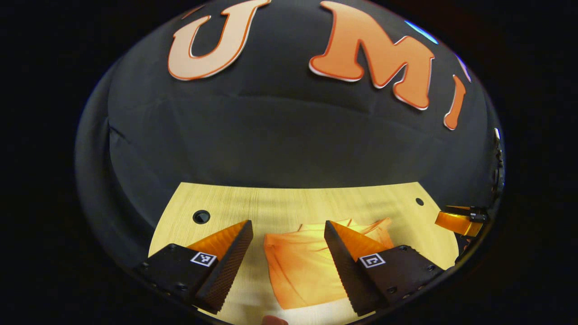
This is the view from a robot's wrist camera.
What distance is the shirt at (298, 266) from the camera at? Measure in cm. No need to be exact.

26 cm.

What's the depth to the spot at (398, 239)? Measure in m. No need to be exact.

0.31 m.

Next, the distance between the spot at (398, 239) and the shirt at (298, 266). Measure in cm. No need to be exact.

33 cm.

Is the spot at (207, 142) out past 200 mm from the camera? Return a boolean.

True

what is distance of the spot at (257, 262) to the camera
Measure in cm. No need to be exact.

27 cm.

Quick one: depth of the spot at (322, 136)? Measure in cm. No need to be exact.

37 cm.

